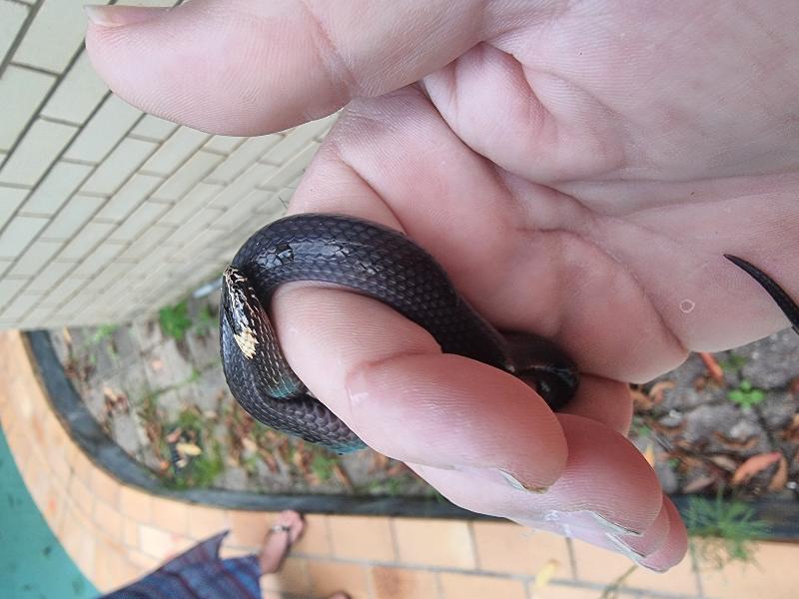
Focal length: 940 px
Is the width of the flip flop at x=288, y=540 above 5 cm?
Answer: yep
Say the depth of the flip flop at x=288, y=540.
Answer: Roughly 2.899 m.
